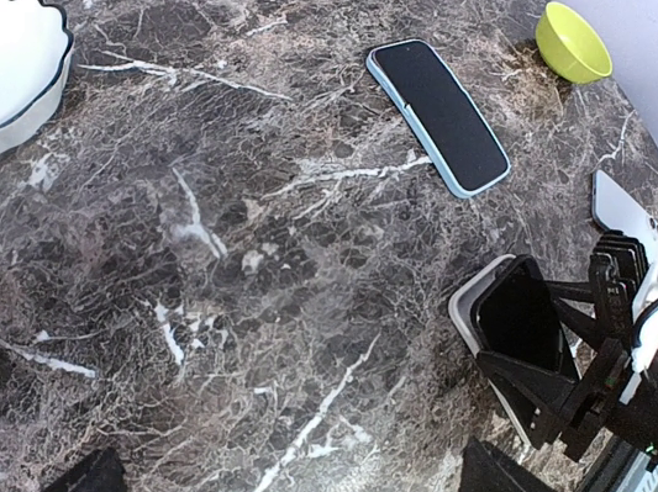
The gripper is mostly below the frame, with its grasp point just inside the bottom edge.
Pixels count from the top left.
Prompt: What's the remaining forward stroke to the phone at (x=440, y=112) in centimeters? Return JSON.
Response: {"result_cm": 28.6}

Prompt: Must the end effector translate rightward to align with the phone at (x=440, y=112)? Return JSON.
Response: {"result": true}

Prompt: How much should the hand move up or down, in its own frame, to line up with the phone at (x=440, y=112) in centimeters? Return JSON. Use signs: + is up.
Response: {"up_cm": 6.0}

